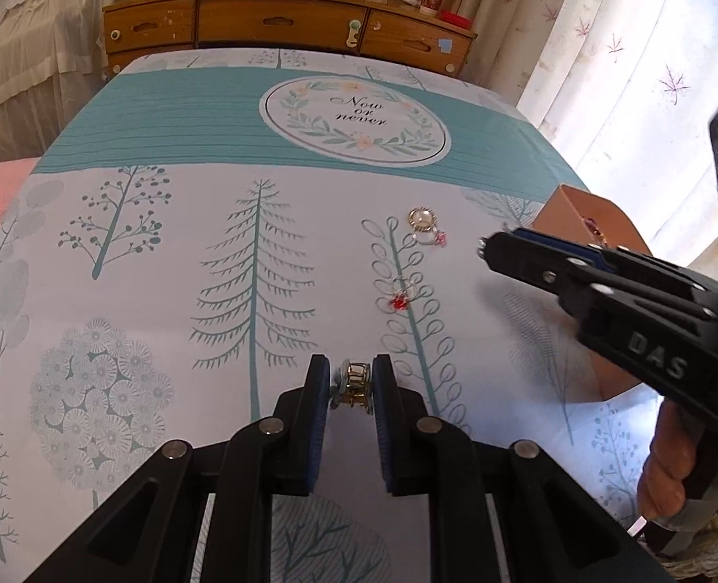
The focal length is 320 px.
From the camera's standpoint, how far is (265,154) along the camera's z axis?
0.224 m

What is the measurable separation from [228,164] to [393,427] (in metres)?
0.212

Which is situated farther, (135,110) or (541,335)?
(135,110)

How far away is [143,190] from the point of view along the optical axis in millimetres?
179

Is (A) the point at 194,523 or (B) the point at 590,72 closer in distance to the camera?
(A) the point at 194,523

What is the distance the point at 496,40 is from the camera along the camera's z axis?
69.2cm

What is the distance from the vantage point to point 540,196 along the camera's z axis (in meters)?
0.293

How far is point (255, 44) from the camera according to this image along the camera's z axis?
27.21 inches

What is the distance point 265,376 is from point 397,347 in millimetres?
67

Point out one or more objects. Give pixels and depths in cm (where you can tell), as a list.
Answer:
- small gold clip (354, 391): 12.6 cm
- ring (400, 299)
- cloth (177, 313): 14.3 cm

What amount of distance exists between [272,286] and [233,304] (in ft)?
0.077

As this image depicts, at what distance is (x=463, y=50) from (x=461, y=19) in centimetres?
11.1

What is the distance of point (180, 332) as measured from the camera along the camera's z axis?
13.9cm

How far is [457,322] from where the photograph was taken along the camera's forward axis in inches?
7.06

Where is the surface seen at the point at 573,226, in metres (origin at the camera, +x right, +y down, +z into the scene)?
(0.168, -0.048, 0.206)

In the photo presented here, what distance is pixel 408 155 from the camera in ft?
0.876

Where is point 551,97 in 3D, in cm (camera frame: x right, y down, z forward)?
(44.9, -43.7, 53.9)
